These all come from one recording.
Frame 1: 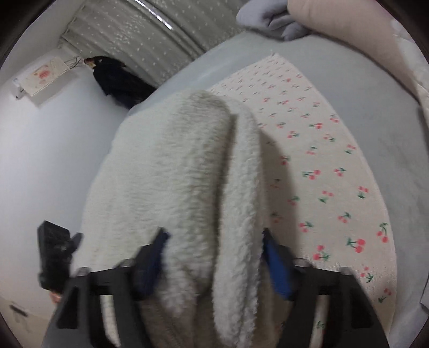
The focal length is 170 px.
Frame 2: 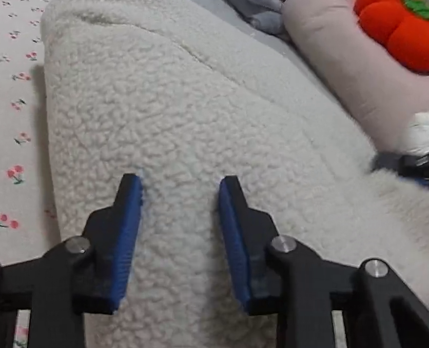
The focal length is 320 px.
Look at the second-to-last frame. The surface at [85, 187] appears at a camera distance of 1.36 m.
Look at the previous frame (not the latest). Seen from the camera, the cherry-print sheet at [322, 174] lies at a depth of 0.15 m.
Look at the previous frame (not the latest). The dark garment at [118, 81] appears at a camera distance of 1.60 m.
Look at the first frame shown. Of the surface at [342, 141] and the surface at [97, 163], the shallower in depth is the surface at [342, 141].
